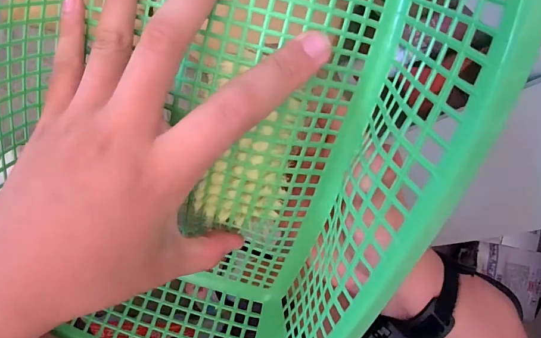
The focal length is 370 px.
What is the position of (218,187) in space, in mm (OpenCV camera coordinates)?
(-26, 9, 181)

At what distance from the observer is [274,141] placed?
0.546ft

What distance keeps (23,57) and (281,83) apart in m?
0.129

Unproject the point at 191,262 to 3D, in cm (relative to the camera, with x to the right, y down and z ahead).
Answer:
(-3.8, 4.7, 17.4)

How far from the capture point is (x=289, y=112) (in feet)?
0.526

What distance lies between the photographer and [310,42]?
0.139 m

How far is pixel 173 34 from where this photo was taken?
0.126m

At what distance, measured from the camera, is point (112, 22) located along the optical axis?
14.2 centimetres

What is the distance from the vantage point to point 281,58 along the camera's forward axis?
13.5 centimetres

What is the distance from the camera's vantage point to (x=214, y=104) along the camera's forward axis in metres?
0.127

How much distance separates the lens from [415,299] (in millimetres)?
226

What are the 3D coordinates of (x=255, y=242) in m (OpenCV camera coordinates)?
(-0.008, 0.043, 0.211)

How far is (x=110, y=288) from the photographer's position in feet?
0.431
